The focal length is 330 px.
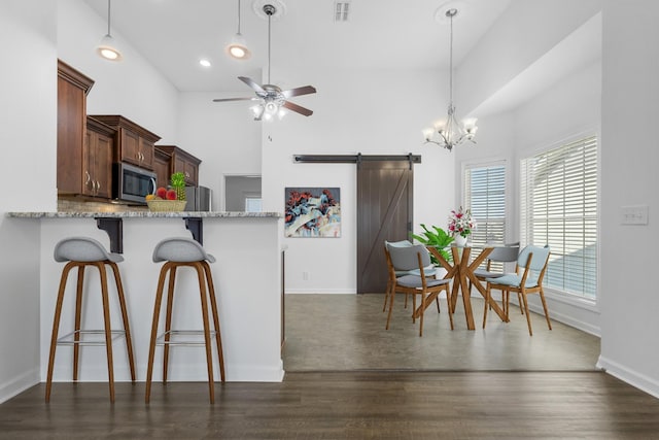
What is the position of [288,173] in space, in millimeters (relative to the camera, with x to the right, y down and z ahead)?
(-645, -734, 5184)

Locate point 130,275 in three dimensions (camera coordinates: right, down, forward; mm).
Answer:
(-1346, 375, 2209)

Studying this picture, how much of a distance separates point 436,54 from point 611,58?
107 inches

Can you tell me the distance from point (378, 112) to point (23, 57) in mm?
4201

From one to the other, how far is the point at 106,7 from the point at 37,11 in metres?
2.02

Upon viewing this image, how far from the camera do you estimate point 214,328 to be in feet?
7.11

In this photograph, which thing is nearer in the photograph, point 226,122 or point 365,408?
point 365,408

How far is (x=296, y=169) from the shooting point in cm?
518

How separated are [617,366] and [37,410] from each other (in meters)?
3.69

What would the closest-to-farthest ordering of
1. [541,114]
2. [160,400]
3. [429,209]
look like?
[160,400] → [541,114] → [429,209]

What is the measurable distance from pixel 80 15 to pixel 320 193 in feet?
11.7

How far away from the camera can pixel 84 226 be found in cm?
220

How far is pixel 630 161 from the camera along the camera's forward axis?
2232 mm

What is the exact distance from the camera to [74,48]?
3.53 metres

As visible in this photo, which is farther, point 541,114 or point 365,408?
point 541,114

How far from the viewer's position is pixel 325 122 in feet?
17.1

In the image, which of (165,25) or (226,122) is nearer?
(165,25)

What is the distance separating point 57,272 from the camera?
86.6 inches

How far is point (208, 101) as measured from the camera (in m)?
5.92

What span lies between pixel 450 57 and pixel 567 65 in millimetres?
1790

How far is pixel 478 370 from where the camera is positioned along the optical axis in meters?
2.36

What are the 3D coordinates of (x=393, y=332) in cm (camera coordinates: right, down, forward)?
(63, 110, 322)

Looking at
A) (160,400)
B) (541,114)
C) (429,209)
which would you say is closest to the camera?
(160,400)
